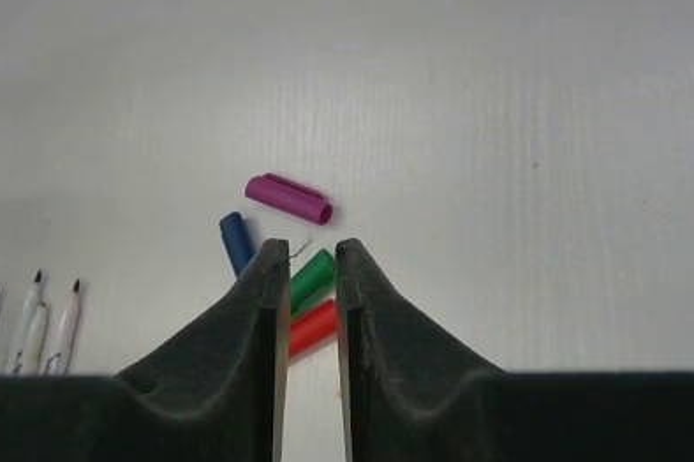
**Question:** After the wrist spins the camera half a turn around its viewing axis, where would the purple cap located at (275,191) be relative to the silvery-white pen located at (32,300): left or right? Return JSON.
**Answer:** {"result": "left"}

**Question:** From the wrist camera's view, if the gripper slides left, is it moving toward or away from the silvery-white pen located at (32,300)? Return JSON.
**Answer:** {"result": "toward"}

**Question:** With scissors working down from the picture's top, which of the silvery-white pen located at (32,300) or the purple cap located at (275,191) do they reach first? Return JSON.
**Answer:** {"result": "the purple cap"}

